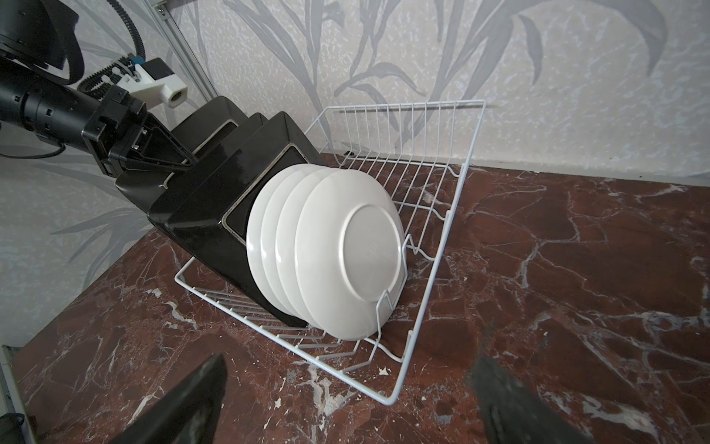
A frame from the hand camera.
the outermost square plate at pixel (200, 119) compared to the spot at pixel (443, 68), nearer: outermost square plate at pixel (200, 119)
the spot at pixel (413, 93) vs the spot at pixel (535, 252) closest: spot at pixel (535, 252)
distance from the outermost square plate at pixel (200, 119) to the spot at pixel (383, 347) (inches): 15.3
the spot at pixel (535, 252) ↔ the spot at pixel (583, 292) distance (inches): 2.6
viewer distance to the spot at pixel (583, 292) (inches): 12.3
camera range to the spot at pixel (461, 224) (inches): 16.6
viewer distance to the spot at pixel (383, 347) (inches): 12.4
